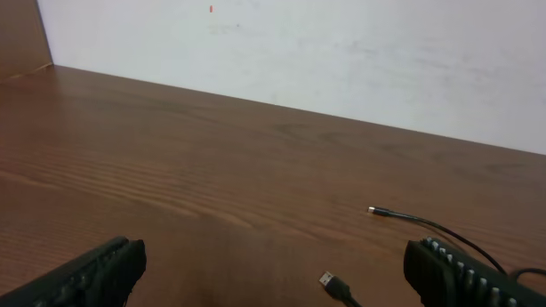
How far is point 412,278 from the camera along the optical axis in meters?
0.091

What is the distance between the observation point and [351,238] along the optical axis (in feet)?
1.081

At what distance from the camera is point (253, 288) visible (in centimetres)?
26.2

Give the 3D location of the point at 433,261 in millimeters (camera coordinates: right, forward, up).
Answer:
(44, 79, -30)

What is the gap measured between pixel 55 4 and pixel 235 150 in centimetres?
49.3

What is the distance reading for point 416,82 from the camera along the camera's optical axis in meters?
0.560

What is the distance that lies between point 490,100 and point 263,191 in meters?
0.503

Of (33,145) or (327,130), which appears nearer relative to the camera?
(33,145)

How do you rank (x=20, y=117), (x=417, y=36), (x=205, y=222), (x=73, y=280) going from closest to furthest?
1. (x=73, y=280)
2. (x=205, y=222)
3. (x=20, y=117)
4. (x=417, y=36)

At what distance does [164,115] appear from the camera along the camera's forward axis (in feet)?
1.688

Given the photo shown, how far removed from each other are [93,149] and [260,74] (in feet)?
1.091

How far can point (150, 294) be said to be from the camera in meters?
0.245

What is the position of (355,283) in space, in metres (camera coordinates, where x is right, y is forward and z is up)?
(0.080, 0.281, -0.127)

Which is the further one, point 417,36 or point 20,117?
point 417,36

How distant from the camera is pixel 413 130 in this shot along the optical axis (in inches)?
24.04

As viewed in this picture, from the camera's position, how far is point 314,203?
1.218 feet

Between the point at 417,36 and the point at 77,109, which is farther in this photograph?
the point at 417,36

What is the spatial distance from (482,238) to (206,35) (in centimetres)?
56.2

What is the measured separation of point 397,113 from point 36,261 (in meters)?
0.606

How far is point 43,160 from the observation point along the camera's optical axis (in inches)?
14.50

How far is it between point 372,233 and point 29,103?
0.569 m

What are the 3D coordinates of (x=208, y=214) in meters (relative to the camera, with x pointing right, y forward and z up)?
(-0.073, 0.330, -0.070)

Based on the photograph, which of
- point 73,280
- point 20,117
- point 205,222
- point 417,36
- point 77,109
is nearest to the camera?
point 73,280
